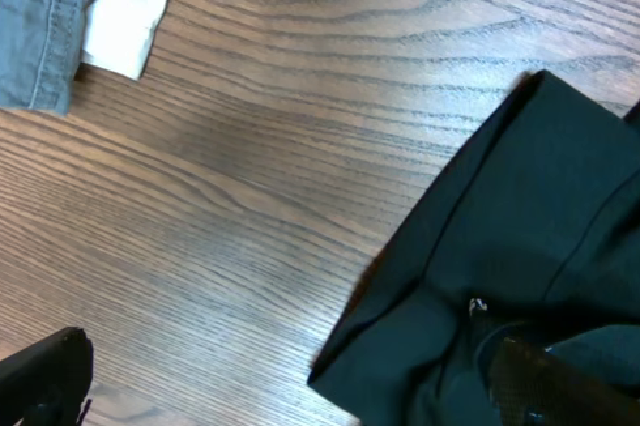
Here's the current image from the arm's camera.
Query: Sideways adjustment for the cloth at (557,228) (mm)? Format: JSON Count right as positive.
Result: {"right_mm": 127}
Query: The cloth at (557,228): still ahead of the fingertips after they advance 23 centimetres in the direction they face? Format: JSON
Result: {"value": false}
